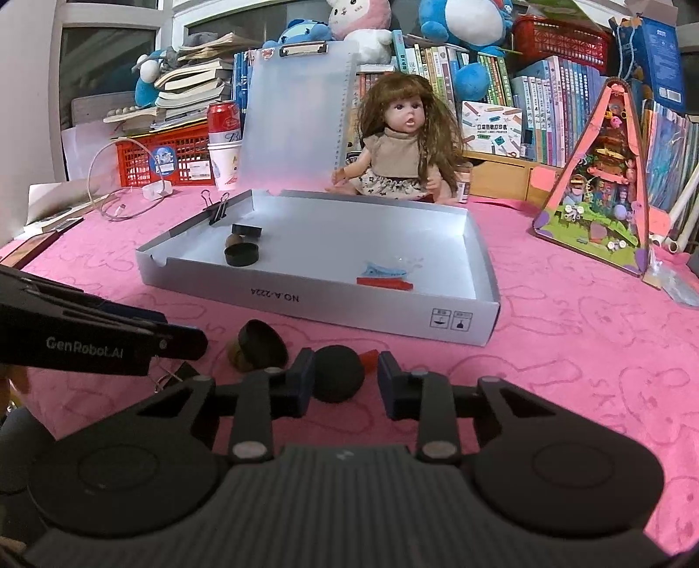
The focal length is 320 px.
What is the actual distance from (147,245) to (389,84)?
42.5 cm

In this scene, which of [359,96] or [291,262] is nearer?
[291,262]

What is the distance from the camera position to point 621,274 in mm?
311

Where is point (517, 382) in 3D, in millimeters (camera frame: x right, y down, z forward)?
(107, 65, 175)

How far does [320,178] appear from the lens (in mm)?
566

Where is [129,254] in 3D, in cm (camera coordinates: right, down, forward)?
(-26.2, -2.9, 33.3)

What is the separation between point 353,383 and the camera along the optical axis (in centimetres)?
15.6

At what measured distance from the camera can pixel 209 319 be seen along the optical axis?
229mm

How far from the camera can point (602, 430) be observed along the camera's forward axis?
0.050m

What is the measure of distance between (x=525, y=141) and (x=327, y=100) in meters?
0.381

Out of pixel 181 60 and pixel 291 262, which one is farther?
pixel 181 60

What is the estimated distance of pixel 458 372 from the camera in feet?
0.616

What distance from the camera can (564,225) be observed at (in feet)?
1.228

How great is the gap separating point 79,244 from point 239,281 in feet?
1.171

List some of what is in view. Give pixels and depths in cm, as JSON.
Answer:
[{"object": "black round lid", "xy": [338, 373], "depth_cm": 15.6}]

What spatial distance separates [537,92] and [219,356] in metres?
0.654

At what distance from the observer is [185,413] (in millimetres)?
66

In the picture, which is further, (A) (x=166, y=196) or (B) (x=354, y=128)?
(A) (x=166, y=196)
